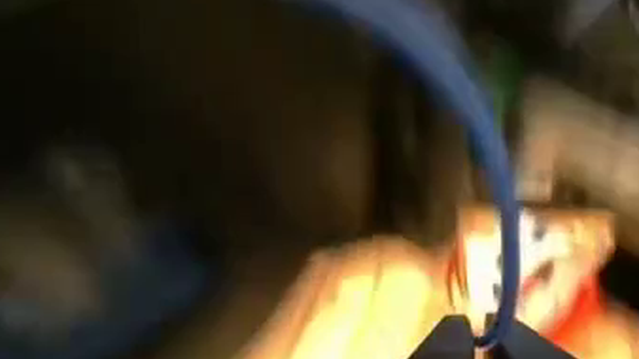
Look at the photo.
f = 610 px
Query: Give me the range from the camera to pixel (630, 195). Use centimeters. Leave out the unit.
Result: 9.0
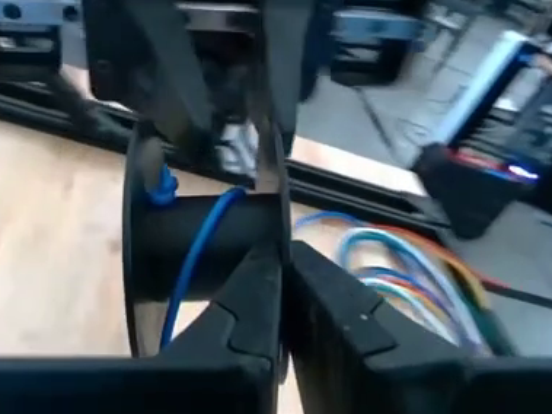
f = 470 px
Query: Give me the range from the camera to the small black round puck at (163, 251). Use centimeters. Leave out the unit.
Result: 12.1
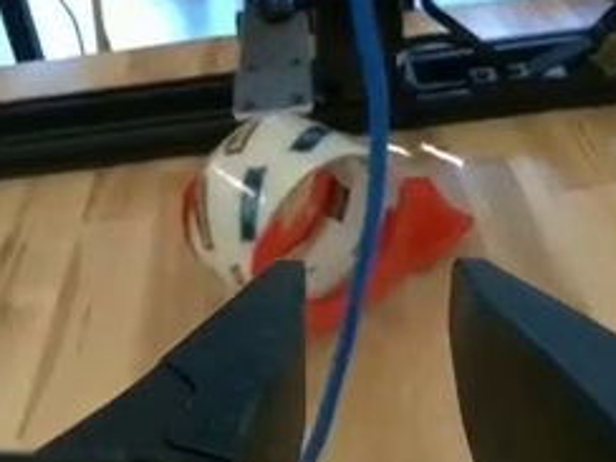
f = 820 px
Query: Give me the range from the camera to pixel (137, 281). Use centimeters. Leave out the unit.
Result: 42.2
